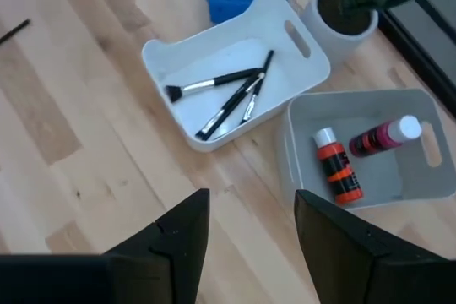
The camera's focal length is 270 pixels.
Should the gripper translate right or left in the image frame to increase separation from the white tray seen at (x=225, y=50)?
right

For the white tray seen at (x=225, y=50) to reach the location of the dark-handled paintbrush seen at (x=175, y=91), what distances along the camera's left/right, up/down and forward/back are needed? Measure in cm. A rough figure will do.
7 left, 7 down and 4 back

